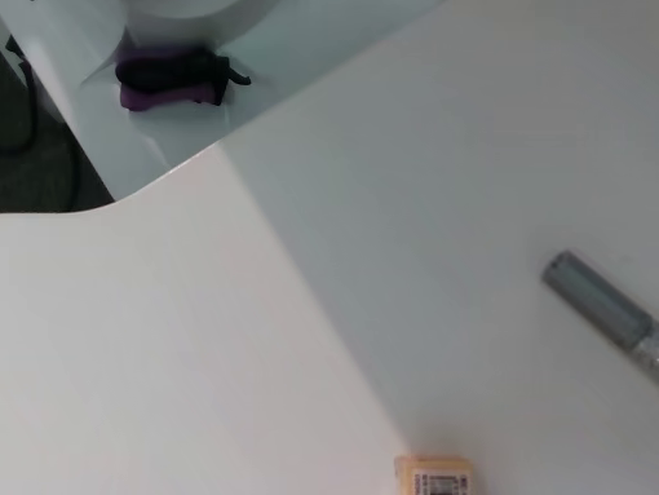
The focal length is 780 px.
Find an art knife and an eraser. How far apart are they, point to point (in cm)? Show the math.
Art knife: at (606, 313), depth ≈ 25.2 cm
Eraser: at (433, 476), depth ≈ 23.4 cm
Gap across the image ≈ 7.5 cm
Depth gap = 25.2 − 23.4 = 1.8 cm
Total distance = √(gap across the image² + depth gap²) = √(7.5² + 1.8²) = 7.7 cm
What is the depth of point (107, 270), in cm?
26.2
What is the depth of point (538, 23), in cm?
27.5
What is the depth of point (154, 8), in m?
0.693
